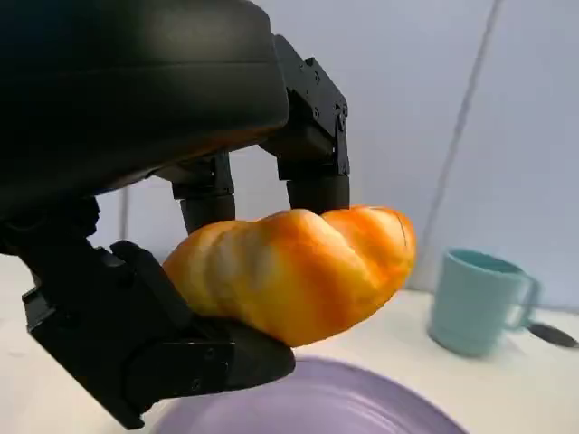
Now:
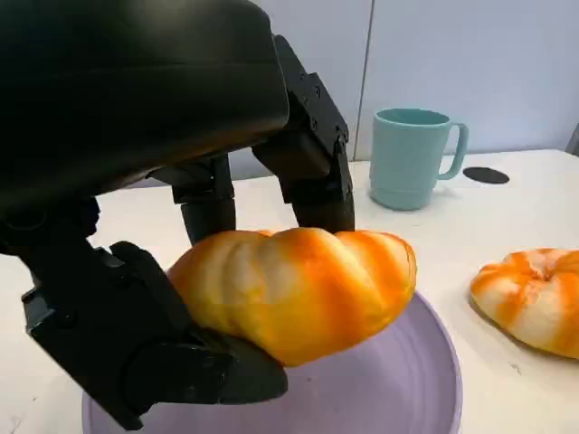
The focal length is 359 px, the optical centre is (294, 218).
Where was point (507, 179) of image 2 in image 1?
[574, 343]
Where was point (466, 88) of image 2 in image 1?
[531, 241]
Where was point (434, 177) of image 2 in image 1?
[500, 327]
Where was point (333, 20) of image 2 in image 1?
[411, 160]
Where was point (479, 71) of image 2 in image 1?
[546, 228]
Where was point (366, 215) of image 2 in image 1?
[419, 350]
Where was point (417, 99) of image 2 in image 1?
[481, 242]
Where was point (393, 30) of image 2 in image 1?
[466, 178]
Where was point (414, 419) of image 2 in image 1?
out of view
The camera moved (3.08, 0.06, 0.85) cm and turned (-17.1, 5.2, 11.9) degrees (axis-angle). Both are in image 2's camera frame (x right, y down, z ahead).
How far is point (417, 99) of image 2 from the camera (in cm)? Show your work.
In image 1: (481, 242)
Lens distortion: small
Corrected for the turn = (481, 242) rotated by (17.1, -5.2, -11.9) degrees = (438, 99)
Parallax in x = 438 - 417 = 21 px
Pixels from centre = 438 - 294 = 144 px
Depth = (focal length × move right - pixels from centre × move ahead) / parallax = (359 × 3.08 - 144 × 0.85) / 21 = (1105.72 - 122.4) / 21 = 983.32 / 21 = 46.8 cm
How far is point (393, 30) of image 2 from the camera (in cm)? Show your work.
In image 1: (466, 178)
Lens distortion: small
Corrected for the turn = (466, 178) rotated by (17.1, -5.2, -11.9) degrees = (418, 32)
Parallax in x = 418 - 393 = 25 px
Pixels from centre = 418 - 294 = 124 px
Depth = (focal length × move right - pixels from centre × move ahead) / parallax = (359 × 3.08 - 124 × 0.85) / 25 = (1105.72 - 105.4) / 25 = 1000.32 / 25 = 40.0 cm
